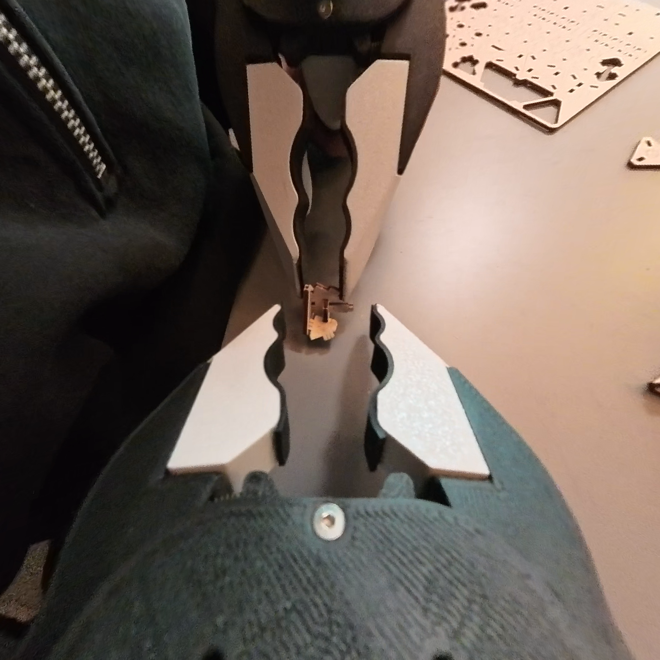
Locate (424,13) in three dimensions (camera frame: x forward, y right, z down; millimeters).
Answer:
(107, 36, -122)

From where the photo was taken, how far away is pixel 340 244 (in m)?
0.189

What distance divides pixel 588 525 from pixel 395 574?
0.143 meters

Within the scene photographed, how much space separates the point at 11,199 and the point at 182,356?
0.296ft

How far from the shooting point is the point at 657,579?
0.116 metres

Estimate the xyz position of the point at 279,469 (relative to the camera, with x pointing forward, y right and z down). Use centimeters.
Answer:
(14.3, -2.6, 7.2)

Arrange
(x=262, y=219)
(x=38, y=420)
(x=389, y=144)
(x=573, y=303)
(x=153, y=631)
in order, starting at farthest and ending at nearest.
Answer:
(x=262, y=219)
(x=573, y=303)
(x=389, y=144)
(x=38, y=420)
(x=153, y=631)

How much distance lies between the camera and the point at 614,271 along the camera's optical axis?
0.166 metres

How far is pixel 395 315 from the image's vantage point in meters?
0.168

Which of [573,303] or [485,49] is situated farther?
[485,49]

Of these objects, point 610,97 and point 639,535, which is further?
point 610,97

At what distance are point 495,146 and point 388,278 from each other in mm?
140

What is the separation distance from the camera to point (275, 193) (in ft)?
0.430

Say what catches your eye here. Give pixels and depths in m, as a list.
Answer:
- table (500, 285): 0.169 m

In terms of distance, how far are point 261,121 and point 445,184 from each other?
5.42 inches

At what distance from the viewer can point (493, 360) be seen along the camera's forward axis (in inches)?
6.06

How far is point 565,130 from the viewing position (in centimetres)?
20.8

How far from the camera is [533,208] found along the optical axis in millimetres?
186
